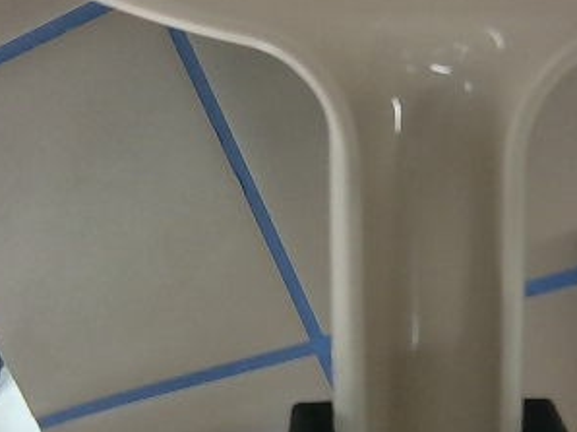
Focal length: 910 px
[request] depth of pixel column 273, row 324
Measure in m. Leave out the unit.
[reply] 0.574
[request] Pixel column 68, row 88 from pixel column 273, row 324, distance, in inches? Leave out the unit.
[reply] 7.6
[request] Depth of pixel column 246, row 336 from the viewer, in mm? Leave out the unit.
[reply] 583
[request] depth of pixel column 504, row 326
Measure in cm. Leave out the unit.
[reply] 14.4
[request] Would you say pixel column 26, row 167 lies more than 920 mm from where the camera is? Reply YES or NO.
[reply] NO
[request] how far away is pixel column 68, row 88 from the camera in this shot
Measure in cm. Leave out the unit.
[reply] 56.7
